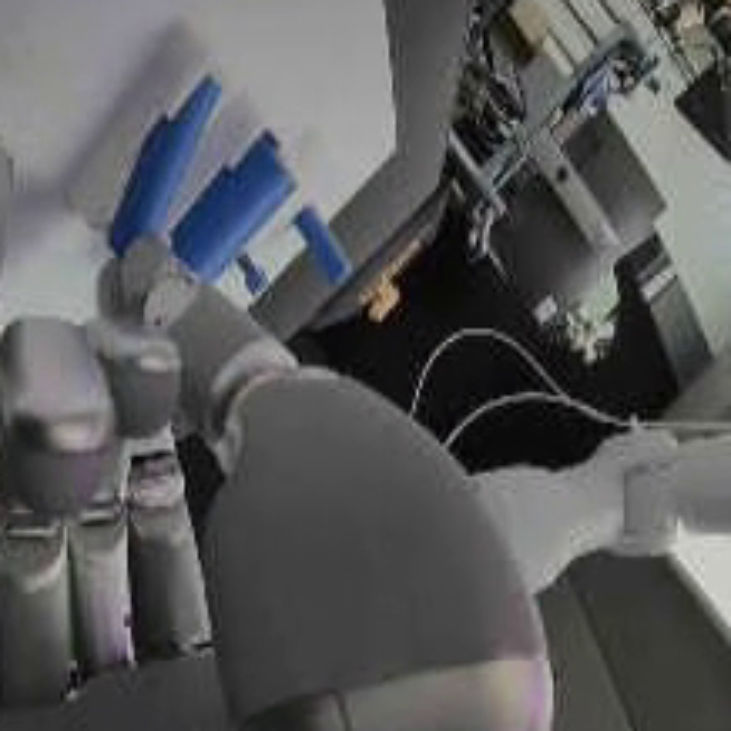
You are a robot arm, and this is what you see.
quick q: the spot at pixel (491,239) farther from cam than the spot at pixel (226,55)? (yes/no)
Yes.

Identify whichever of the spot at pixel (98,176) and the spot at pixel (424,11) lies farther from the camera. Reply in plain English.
The spot at pixel (424,11), it's more distant.

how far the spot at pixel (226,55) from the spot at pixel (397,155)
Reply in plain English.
I'd say 11.5 inches.

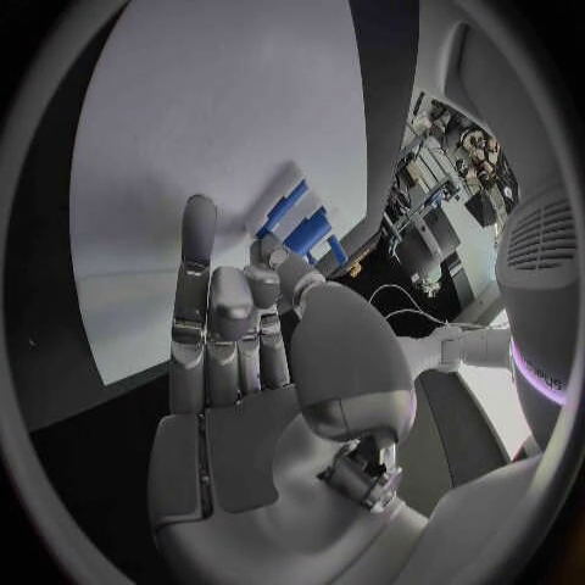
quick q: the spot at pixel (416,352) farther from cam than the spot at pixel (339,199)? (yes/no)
Yes.

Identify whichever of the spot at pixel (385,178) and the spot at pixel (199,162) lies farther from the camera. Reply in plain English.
The spot at pixel (385,178), it's more distant.

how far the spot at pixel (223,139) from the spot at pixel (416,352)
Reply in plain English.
I'd say 21.0 inches.

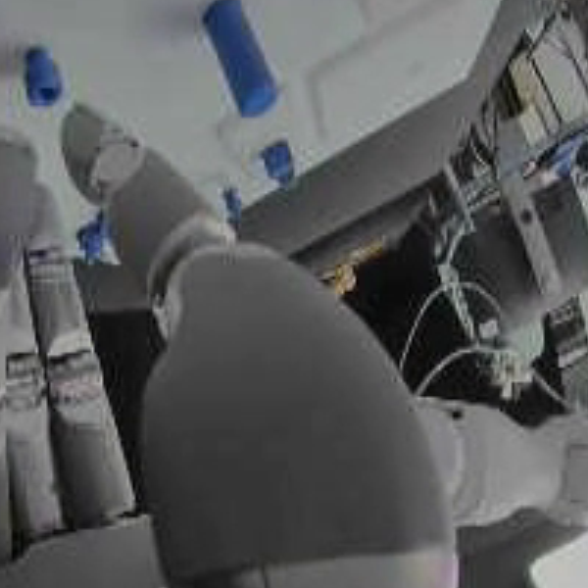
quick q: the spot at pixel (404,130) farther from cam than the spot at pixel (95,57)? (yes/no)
Yes.

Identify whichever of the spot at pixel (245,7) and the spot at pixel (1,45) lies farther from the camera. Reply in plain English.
The spot at pixel (245,7), it's more distant.

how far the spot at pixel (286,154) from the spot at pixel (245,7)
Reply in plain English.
I'd say 5.0 inches.

